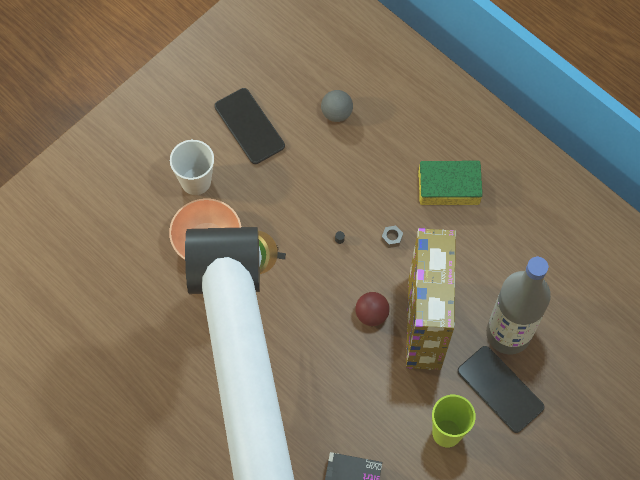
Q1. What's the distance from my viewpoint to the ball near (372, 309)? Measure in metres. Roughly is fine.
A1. 2.1

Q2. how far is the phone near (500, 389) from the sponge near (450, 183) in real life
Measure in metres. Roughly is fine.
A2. 0.4

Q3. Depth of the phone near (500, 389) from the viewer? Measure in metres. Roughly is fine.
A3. 2.1

